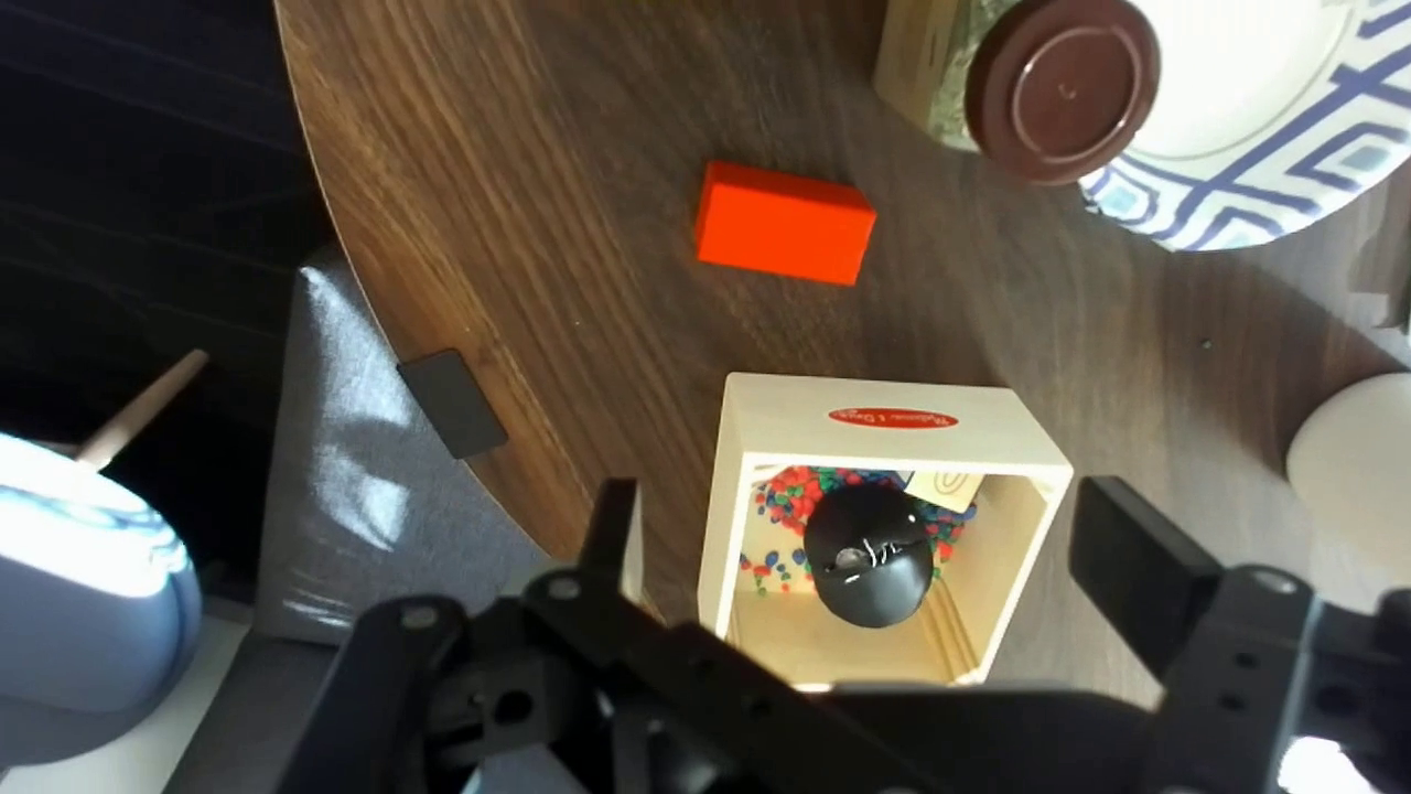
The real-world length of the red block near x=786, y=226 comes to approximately 2.4 inches.
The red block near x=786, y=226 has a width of 1.5 inches.
